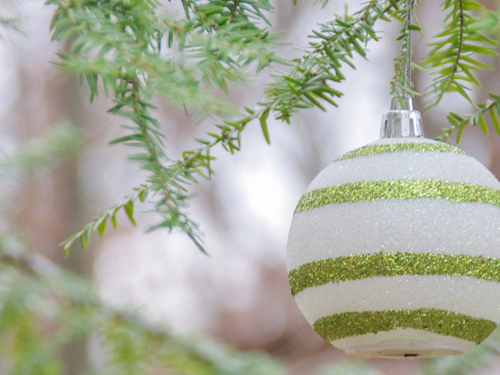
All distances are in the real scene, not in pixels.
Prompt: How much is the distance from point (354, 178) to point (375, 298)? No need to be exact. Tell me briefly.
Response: 3 centimeters or so.

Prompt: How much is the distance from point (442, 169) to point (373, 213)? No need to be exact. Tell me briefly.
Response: 2 centimeters or so.

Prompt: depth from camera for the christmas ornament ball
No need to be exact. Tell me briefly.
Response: About 28 centimeters from the camera.

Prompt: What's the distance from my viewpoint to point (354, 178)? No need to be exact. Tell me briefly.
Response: The camera is 28 centimeters from point (354, 178).

